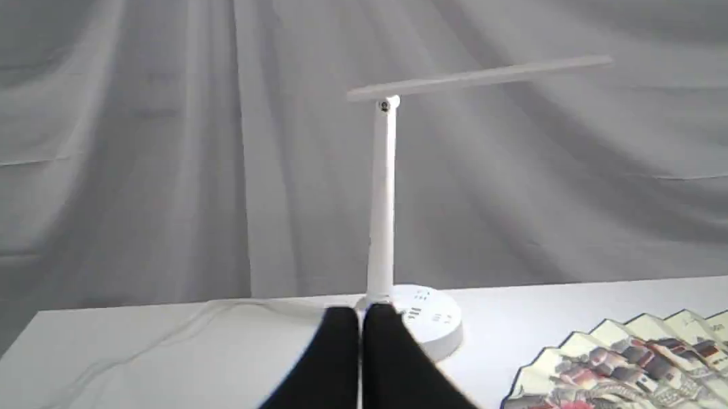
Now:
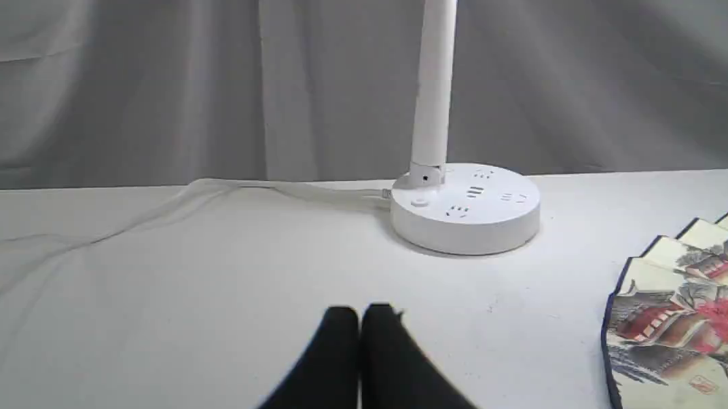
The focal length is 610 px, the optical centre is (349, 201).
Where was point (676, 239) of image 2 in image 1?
[557, 349]
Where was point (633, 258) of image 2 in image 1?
[524, 367]
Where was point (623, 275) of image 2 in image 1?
[515, 381]
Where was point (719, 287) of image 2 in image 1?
[577, 391]
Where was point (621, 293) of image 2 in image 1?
[512, 396]
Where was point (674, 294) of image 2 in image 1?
[548, 396]
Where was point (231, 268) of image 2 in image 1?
[235, 380]
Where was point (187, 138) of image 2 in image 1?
[180, 228]
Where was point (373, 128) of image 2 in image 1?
[343, 218]
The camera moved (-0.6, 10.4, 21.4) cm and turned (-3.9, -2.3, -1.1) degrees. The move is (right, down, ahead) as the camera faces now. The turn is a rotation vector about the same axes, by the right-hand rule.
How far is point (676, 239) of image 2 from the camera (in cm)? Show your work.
Same point in image 1: (557, 349)
Lens distortion: small
Without the rotation = (557, 349) rotated by (3.9, 2.3, 1.1) degrees = (579, 312)
Shift in x = 579 - 676 = -97 px
Pixels from centre = 579 - 349 = 230 px
Depth = (focal length * move right - pixels from centre * move ahead) / shift = (610 * (-0.6) - 230 * 21.4) / (-97) = (-366 - 4922) / (-97) = -5288 / (-97) = 54.5 cm
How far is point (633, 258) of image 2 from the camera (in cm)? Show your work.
Same point in image 1: (524, 367)
Lens distortion: small
Without the rotation = (524, 367) rotated by (3.9, 2.3, 1.1) degrees = (545, 328)
Shift in x = 545 - 633 = -88 px
Pixels from centre = 545 - 349 = 196 px
Depth = (focal length * move right - pixels from centre * move ahead) / shift = (610 * (-0.6) - 196 * 21.4) / (-88) = (-366 - 4194.4) / (-88) = -4560.4 / (-88) = 51.8 cm
